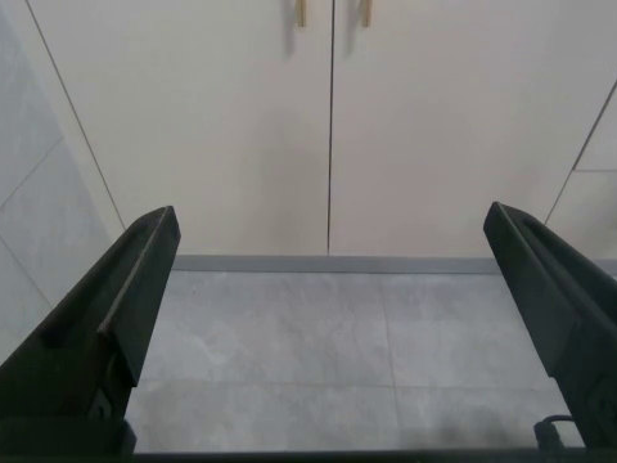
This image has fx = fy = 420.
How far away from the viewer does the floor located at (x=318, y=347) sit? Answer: Approximately 88 centimetres
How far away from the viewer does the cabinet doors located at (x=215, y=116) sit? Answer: Approximately 66 centimetres
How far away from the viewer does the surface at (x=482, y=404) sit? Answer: Approximately 78 centimetres
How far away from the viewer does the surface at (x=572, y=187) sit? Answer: Approximately 74 centimetres
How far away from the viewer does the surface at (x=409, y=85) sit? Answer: Approximately 62 centimetres
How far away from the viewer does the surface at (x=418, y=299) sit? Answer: Approximately 96 centimetres
